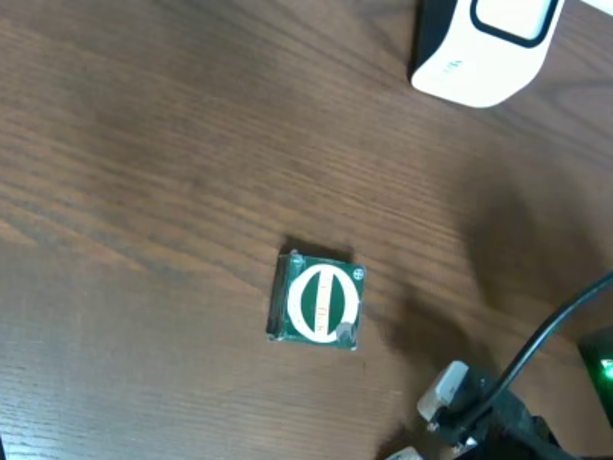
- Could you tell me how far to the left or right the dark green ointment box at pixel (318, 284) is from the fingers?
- right: 2.3 in
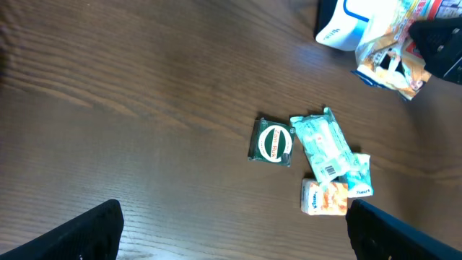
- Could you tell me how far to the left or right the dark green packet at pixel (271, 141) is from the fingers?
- right: 2.3 in
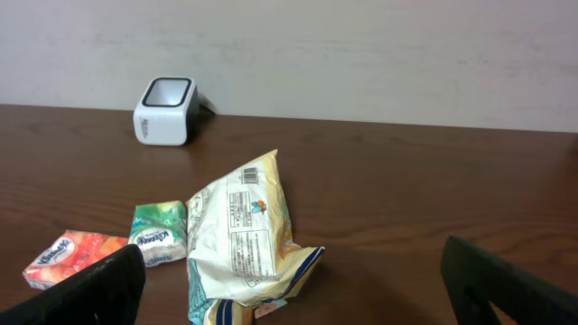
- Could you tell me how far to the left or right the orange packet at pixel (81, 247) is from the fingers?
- left: 7.6 in
